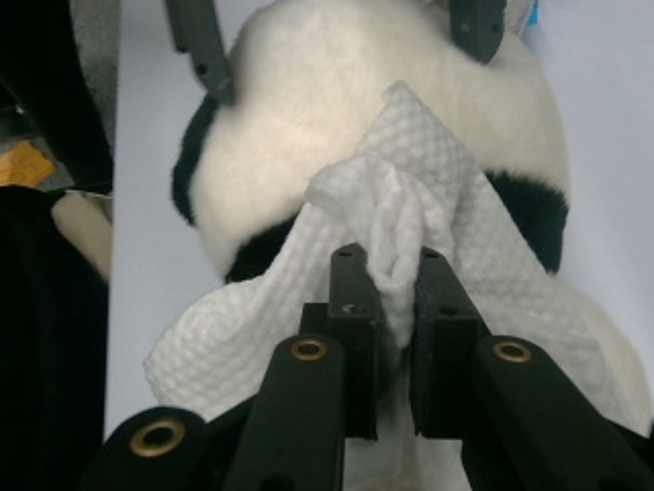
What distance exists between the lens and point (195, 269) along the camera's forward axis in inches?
9.90

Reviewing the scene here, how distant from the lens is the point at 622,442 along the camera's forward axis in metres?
0.049

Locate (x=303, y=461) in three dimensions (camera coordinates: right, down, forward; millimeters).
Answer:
(-3, 24, 49)

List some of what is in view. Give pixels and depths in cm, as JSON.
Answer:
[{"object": "bunched white wipe", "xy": [417, 224], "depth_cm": 9.9}]

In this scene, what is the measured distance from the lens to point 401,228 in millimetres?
98

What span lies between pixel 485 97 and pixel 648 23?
0.271 meters

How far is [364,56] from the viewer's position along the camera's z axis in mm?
130

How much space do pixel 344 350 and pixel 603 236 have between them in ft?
0.741

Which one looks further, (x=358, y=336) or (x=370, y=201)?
(x=370, y=201)

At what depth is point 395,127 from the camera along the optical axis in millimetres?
107

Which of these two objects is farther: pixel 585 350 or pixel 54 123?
pixel 54 123

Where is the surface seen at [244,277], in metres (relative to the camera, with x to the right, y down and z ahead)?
(-0.026, 0.010, 0.142)

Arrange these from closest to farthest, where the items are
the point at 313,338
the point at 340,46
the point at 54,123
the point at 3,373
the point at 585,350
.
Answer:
the point at 313,338
the point at 585,350
the point at 340,46
the point at 3,373
the point at 54,123

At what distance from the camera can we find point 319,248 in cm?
10.4

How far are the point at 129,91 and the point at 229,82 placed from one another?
0.218 meters

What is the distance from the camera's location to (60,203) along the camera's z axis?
0.378 metres

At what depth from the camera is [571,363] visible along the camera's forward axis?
94mm

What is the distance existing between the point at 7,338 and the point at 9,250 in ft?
0.217
